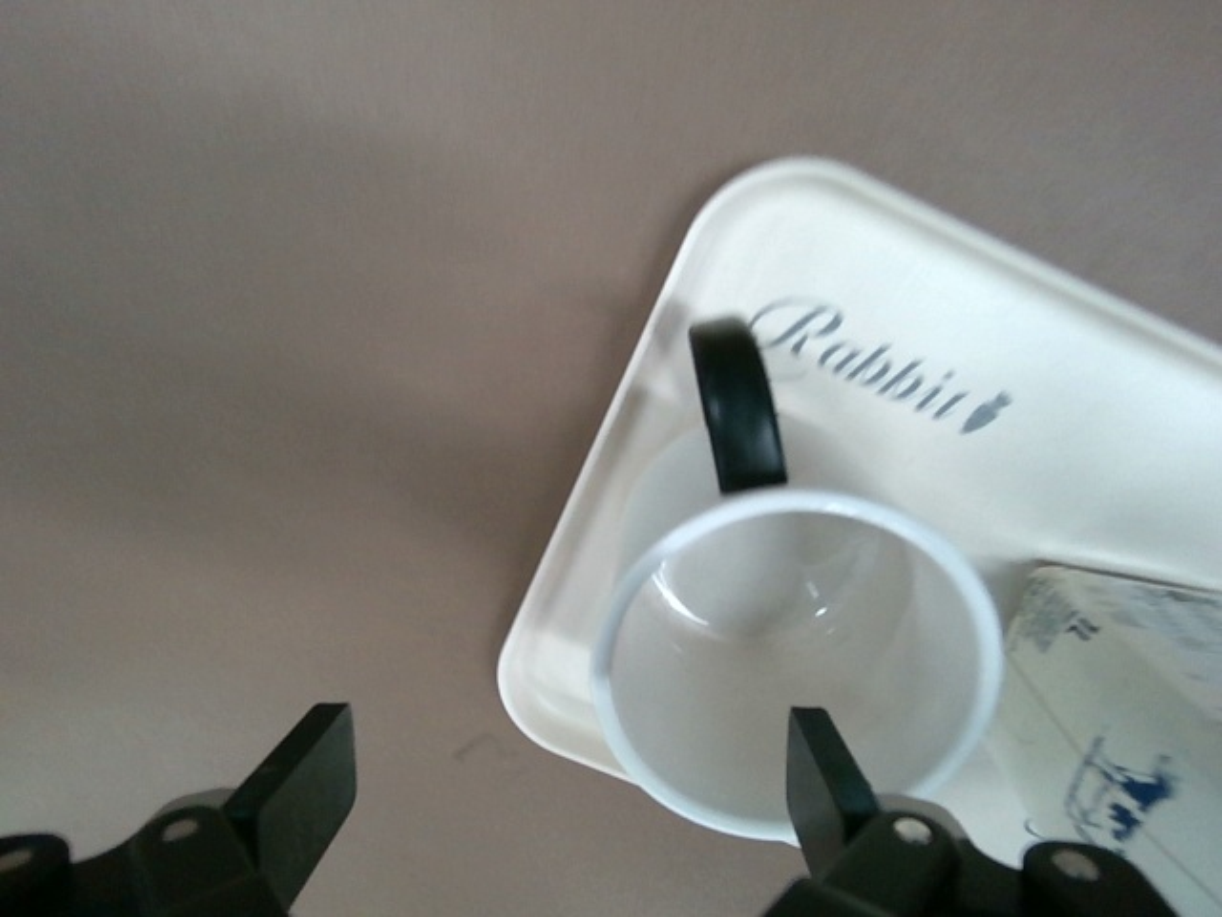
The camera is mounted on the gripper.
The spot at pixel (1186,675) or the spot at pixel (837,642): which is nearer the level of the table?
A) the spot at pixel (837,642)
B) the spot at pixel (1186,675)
A
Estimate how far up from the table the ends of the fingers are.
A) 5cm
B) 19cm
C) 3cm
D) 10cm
D
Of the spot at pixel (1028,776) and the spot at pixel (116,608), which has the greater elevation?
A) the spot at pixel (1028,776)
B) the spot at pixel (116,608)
A
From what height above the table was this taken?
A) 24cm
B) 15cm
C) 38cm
A
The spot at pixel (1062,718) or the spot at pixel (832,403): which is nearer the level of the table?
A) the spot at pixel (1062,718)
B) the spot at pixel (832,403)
B
